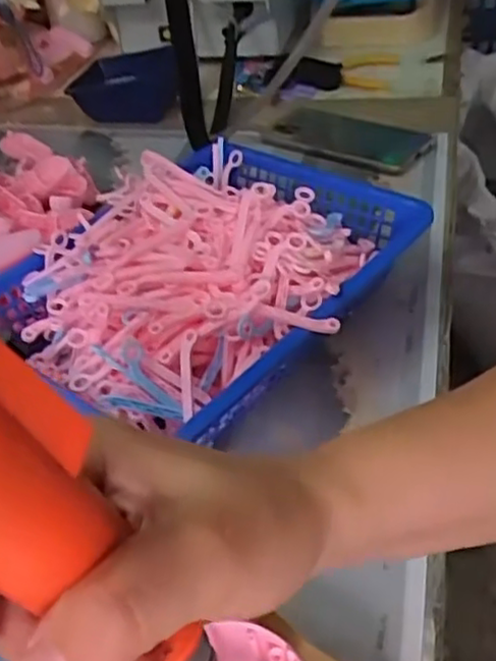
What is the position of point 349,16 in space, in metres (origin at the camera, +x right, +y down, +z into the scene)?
(0.123, -0.379, 0.878)

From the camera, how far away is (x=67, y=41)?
2.977 feet

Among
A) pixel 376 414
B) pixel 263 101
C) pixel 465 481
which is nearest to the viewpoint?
pixel 465 481

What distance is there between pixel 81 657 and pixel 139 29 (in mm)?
868

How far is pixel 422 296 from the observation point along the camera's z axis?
530mm

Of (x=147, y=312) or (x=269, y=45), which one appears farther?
(x=269, y=45)

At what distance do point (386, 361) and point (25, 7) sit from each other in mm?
716

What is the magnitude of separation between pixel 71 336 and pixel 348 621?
0.233 m

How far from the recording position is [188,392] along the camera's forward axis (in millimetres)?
417

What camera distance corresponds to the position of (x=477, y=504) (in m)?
0.252

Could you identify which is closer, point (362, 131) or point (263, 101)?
point (362, 131)

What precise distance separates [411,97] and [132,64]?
1.031 feet

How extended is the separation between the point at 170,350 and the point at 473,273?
0.880m

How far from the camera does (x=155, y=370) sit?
1.366 ft

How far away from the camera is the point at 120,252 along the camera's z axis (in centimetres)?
46.0

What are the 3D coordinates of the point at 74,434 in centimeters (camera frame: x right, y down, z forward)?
(-3.8, 2.3, 15.2)

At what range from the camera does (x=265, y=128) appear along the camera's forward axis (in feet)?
2.492

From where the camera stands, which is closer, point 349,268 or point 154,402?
point 154,402

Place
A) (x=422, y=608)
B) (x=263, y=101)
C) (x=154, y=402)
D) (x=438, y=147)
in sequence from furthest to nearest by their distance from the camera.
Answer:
(x=263, y=101)
(x=438, y=147)
(x=154, y=402)
(x=422, y=608)

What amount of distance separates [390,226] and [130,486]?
38.4 cm

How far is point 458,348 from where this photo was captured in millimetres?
1339

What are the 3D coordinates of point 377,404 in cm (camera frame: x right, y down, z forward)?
(8.4, 4.8, 45.8)

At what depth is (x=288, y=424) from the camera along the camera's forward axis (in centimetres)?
43.3
